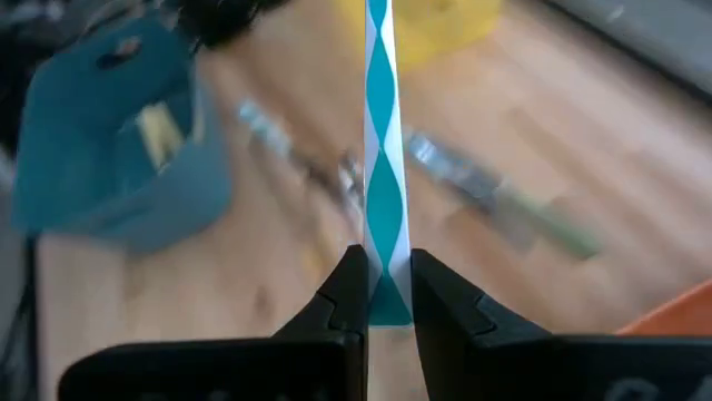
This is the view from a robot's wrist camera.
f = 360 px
Prompt: Report the depth value at the patterned utensil located at <378, 291>. Roughly is fine.
Response: Approximately 10 centimeters

Prompt: What distance is the spot at <417, 324> from the camera at? Roughly is fine.
Response: Approximately 9 centimeters

Prompt: please estimate depth for the spot at <204, 147>
Roughly is fine.
Response: Approximately 37 centimeters

Prompt: Compute the depth of the spot at <73, 110> in camera coordinates. Roughly is fine.
Response: Approximately 47 centimeters

Prompt: Estimate how far the patterned utensil located at <378, 291> lies from the spot at <73, 110> in the physical scene. Roughly is fine.
Response: Approximately 55 centimeters

Prompt: How far off is the spot at <19, 209> from whoever took this picture? Roughly is fine.
Response: Approximately 33 centimeters

